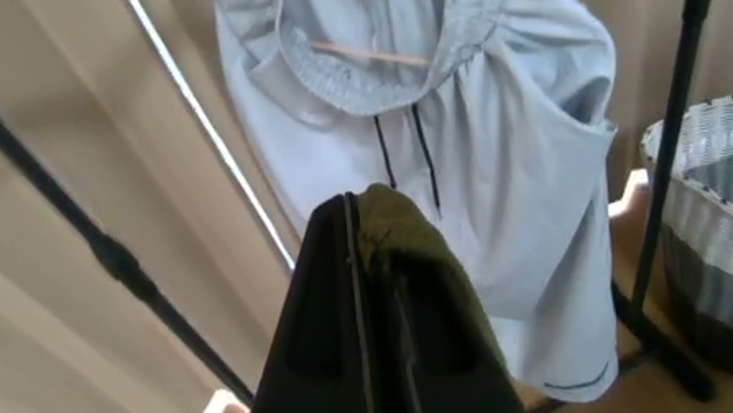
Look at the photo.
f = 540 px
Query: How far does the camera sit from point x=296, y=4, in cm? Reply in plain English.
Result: Along the camera's viewing axis, point x=296, y=4 is 40.5 centimeters out.
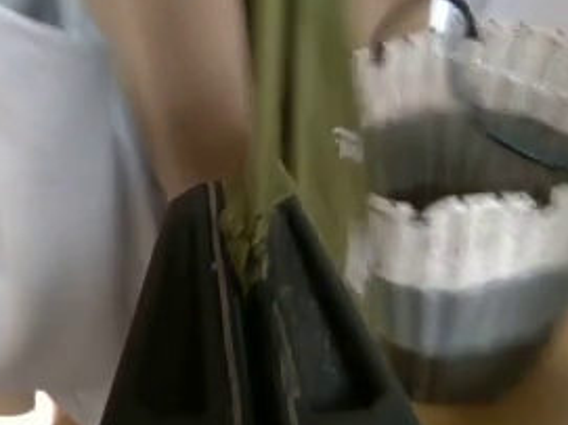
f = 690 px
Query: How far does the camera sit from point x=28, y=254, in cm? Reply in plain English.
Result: Along the camera's viewing axis, point x=28, y=254 is 38.5 centimeters out.
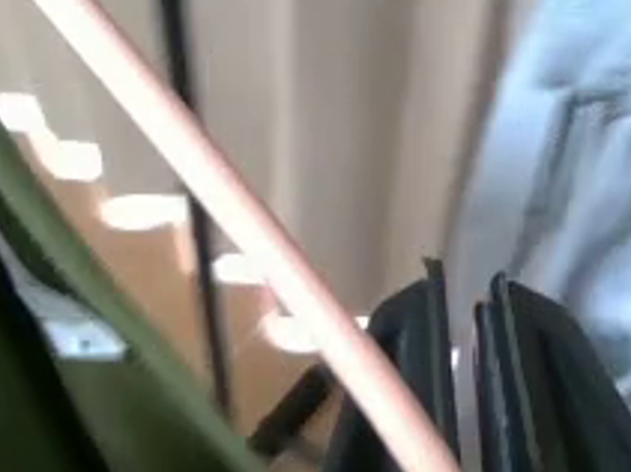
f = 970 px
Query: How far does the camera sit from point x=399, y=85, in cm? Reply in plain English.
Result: Along the camera's viewing axis, point x=399, y=85 is 91.9 centimeters out.
